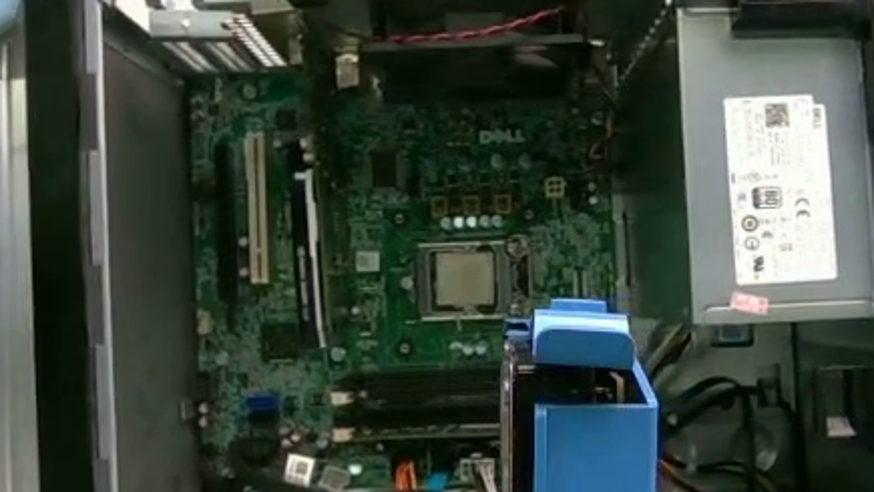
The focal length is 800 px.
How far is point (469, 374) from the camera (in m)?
0.456
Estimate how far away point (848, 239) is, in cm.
32.8
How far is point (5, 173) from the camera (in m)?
0.470
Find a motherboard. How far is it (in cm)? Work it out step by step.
Location: (372, 231)
Opposite edges: (198, 281), (616, 270)
Size in pixels = √((616 - 198)² + (281 - 270)²) = 418 px
Physical size ≈ 24.1 cm
Distance from the camera = focal length × physical size / size in pixels = 800 × 24.1 / 418 = 46.1 cm
